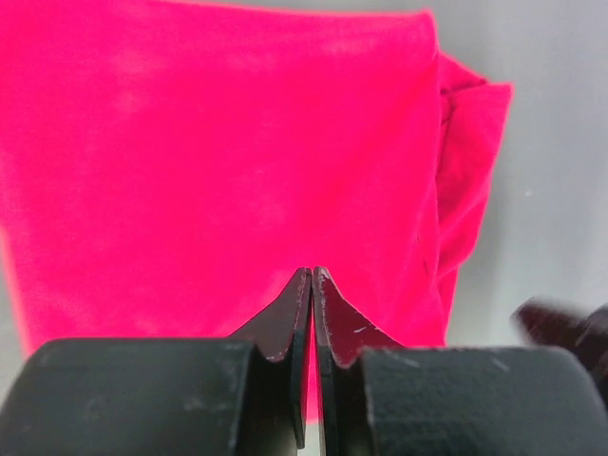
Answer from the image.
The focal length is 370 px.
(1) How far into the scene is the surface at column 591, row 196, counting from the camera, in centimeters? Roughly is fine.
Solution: 25cm
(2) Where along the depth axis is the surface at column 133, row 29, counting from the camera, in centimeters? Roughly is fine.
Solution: 16cm
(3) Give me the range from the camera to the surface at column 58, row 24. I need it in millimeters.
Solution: 154mm
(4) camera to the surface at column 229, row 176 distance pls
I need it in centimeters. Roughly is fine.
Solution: 17cm
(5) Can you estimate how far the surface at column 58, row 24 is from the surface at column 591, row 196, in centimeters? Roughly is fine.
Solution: 32cm
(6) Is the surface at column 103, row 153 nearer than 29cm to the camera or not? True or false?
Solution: True
